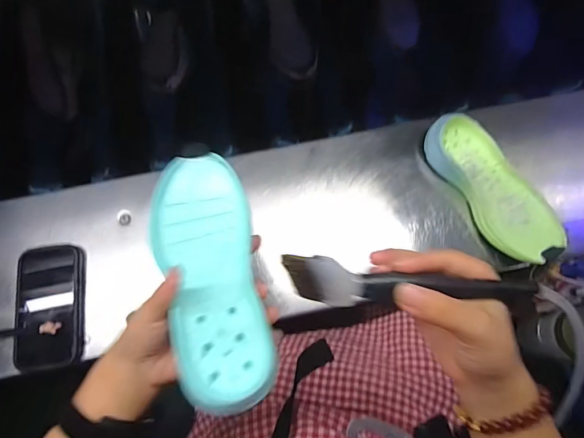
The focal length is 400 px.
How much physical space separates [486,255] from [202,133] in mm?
472

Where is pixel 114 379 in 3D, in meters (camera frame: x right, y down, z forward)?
(-0.139, 0.126, 0.314)

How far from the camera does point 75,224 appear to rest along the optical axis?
55.1cm

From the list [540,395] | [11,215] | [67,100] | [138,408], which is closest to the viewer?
[540,395]

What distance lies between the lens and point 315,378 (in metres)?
0.51

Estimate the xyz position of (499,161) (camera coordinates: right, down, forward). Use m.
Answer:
(0.284, -0.079, 0.549)

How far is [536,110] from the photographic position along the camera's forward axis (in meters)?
0.61

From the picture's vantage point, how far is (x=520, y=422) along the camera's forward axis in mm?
269

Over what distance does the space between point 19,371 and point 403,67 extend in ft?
2.42

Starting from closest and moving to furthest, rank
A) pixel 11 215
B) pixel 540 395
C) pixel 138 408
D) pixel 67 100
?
pixel 540 395, pixel 138 408, pixel 11 215, pixel 67 100

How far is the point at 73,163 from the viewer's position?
2.061 ft

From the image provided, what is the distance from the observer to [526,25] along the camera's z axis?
2.271 feet

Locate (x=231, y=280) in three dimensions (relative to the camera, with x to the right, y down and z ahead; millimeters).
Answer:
(-49, 50, 325)

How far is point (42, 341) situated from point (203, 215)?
0.33 metres

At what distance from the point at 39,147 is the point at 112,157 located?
12.6 centimetres

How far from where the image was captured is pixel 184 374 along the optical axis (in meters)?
0.28

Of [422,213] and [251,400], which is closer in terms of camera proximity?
[251,400]

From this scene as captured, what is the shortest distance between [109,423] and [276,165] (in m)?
0.37

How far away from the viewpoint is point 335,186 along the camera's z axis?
570mm

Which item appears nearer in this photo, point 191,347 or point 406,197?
point 191,347

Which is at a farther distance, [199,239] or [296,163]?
[296,163]

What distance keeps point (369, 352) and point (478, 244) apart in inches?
8.26

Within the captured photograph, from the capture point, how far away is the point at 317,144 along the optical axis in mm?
590
